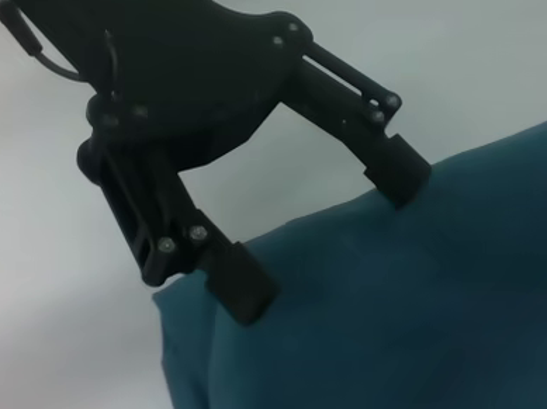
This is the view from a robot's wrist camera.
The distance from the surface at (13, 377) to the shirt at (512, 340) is 21.0 cm.
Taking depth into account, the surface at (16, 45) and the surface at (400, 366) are 39.7 cm apart.
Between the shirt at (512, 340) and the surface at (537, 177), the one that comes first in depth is the shirt at (512, 340).
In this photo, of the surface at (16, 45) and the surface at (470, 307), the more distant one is the surface at (16, 45).
